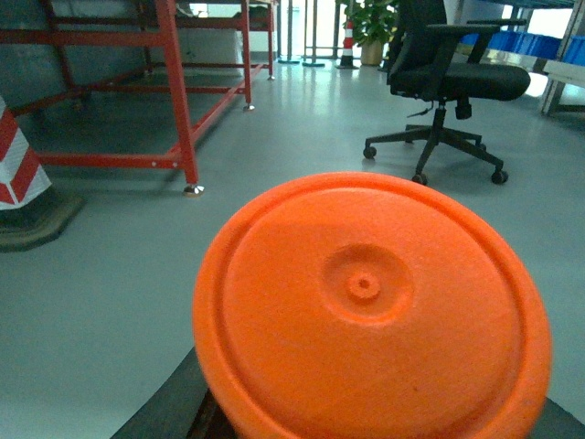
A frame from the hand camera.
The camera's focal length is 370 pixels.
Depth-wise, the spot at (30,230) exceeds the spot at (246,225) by 1.07 metres.
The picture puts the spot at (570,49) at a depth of 2.24 metres.
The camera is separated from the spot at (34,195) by 1.17 metres.
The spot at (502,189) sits 1.54 metres from the camera.
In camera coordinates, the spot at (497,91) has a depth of 1.35 metres.
